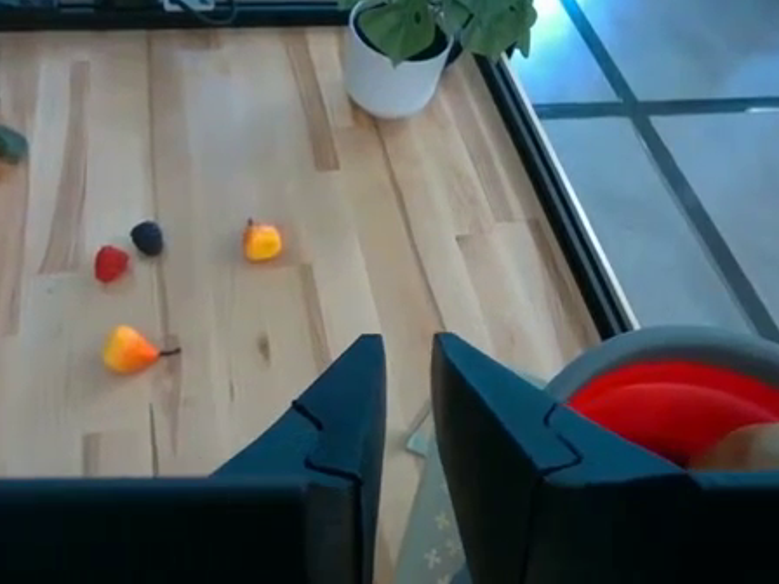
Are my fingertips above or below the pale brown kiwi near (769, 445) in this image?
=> above
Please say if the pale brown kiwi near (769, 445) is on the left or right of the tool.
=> right
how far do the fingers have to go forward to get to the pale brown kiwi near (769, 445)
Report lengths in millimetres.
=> 74
